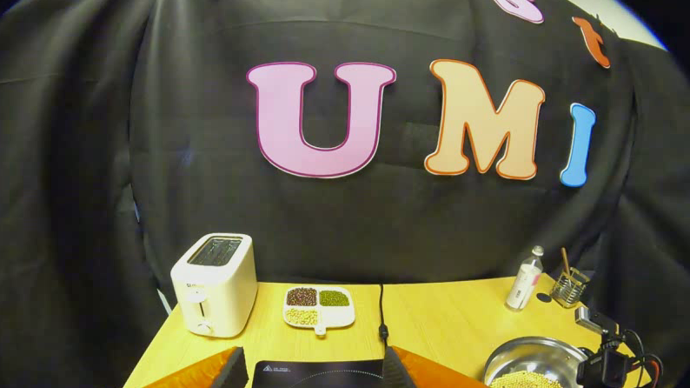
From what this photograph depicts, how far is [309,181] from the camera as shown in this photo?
62.6 centimetres

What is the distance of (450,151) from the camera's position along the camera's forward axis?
591mm

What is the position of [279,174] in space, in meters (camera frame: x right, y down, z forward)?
(-0.148, -0.053, 0.621)

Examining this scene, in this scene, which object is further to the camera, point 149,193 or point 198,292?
point 149,193

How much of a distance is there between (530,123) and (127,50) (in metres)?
1.042

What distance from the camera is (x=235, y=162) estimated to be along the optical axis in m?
0.607

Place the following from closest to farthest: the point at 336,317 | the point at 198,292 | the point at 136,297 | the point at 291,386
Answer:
the point at 291,386
the point at 198,292
the point at 336,317
the point at 136,297

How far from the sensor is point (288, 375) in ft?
1.081

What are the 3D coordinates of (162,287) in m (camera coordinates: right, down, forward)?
(-0.535, 0.299, 0.647)

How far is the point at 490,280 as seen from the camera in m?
0.714

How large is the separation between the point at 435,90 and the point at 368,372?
0.634m

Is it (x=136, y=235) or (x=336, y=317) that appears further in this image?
(x=136, y=235)

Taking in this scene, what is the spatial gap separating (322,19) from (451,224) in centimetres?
63.8

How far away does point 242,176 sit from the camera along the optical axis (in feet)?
2.021

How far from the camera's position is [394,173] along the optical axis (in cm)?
62.0

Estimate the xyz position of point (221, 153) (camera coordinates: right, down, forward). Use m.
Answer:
(-0.285, -0.115, 0.600)

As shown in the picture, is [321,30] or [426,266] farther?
[426,266]

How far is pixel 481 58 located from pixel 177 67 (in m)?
0.728

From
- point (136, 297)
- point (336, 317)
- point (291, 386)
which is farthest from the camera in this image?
point (136, 297)

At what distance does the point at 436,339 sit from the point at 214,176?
0.652 metres

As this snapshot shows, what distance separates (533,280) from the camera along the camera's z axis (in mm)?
528

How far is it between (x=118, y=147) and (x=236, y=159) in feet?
1.107

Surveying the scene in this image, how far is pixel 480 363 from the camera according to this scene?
39.8cm
